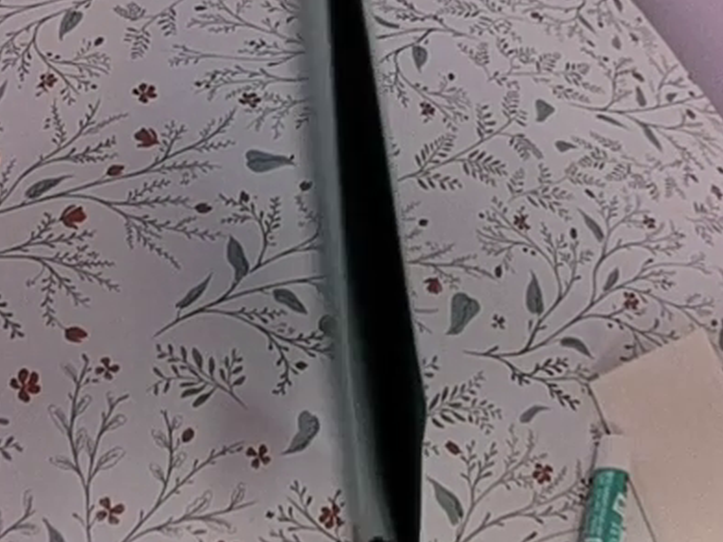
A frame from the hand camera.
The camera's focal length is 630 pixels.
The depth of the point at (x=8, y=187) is 0.341 m.
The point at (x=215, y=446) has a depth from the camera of 0.315 m.
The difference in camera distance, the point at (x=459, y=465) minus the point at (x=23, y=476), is 0.076 m.
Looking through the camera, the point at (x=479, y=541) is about 0.332 m away.
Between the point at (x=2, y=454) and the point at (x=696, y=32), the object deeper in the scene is the point at (x=696, y=32).
